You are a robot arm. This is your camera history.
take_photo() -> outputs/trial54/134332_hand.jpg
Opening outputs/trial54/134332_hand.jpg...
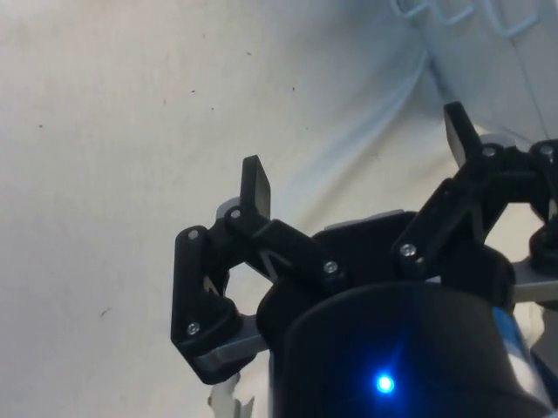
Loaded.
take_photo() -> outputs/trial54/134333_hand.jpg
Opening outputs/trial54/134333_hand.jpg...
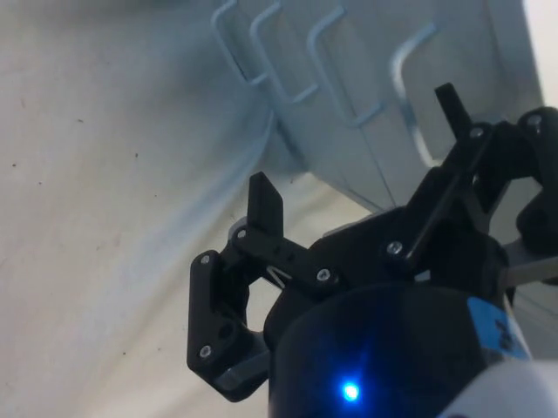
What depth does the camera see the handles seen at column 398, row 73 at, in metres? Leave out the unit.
0.243
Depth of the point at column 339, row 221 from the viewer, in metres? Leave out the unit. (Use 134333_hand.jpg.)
0.631
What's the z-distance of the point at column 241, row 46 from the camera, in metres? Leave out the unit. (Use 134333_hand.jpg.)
0.438
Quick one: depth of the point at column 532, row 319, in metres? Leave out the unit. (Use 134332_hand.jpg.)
0.720
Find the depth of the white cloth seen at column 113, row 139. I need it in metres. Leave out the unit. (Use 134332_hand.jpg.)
0.522
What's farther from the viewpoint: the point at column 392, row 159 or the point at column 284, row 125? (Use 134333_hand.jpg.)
point at column 284, row 125
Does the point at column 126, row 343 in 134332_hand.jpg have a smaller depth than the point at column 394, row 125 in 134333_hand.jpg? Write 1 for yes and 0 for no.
0
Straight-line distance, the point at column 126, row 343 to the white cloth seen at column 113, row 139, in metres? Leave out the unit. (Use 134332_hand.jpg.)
0.246
